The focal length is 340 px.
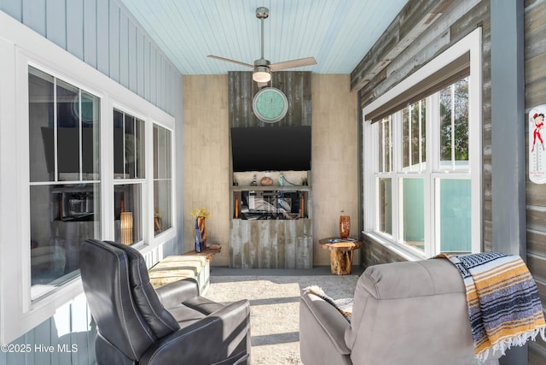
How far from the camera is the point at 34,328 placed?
6.33 feet

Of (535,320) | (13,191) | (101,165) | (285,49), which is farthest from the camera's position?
(285,49)

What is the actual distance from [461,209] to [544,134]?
1.15m

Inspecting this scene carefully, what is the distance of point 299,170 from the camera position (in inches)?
211

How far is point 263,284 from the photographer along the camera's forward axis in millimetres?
4484

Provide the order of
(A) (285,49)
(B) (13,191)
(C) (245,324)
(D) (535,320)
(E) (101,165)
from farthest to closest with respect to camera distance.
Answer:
(A) (285,49) > (E) (101,165) > (C) (245,324) > (B) (13,191) > (D) (535,320)

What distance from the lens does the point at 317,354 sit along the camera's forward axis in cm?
199

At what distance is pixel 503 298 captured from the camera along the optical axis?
4.89 ft

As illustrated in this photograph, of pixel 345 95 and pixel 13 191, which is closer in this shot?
pixel 13 191

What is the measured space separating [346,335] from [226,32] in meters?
3.45

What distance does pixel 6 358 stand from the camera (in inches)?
67.2

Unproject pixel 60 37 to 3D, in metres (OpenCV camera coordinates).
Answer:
(-1.40, -0.95, 2.24)

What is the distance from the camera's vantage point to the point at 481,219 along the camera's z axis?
2.31 m

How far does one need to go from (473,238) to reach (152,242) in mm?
3238

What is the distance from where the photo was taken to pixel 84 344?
8.00 ft

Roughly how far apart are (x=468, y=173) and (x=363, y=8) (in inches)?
74.2

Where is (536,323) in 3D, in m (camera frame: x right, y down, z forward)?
(1.17, 0.63, 1.52)

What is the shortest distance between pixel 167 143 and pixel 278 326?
9.83ft

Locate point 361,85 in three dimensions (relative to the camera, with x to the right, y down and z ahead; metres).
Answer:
(1.29, -1.41, 4.97)

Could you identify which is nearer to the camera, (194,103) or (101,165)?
(101,165)

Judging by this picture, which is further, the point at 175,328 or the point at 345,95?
the point at 345,95

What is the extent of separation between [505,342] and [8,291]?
240cm

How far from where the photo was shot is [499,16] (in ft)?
6.64
